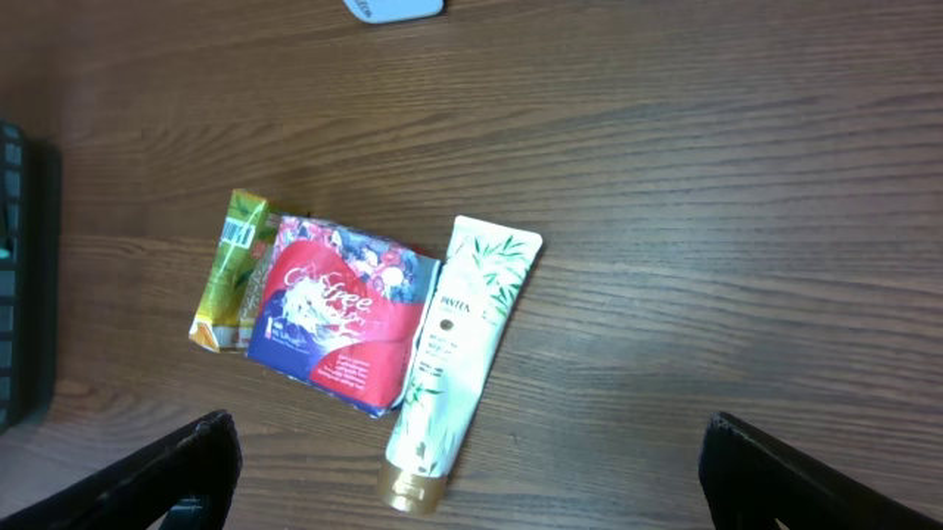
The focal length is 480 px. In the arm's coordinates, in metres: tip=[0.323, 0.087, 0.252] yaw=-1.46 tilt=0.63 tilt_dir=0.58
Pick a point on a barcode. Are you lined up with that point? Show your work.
Barcode: at (237, 230)
Spot straight below the gripper: (583, 355)
Gap right in the picture ≈ -0.264 m
Gap up in the picture ≈ 0.094 m
Picture right, in the arm's axes = (cos(yaw), sin(yaw)) = (cos(-1.46), sin(-1.46)) = (0.111, -0.994)
Picture up, in the arm's axes = (-sin(yaw), cos(yaw)) = (0.994, 0.111)
Move = gap right × picture right + gap up × picture up = -0.264 × (0.111, -0.994) + 0.094 × (0.994, 0.111) = (0.064, 0.273) m
Target = tip + move = (0.323, 0.087) + (0.064, 0.273) = (0.387, 0.360) m
Distance to move = √(0.064² + 0.273²) = 0.280 m
Lined up (within 0.02 m)? 0.280 ≥ 0.02, so no
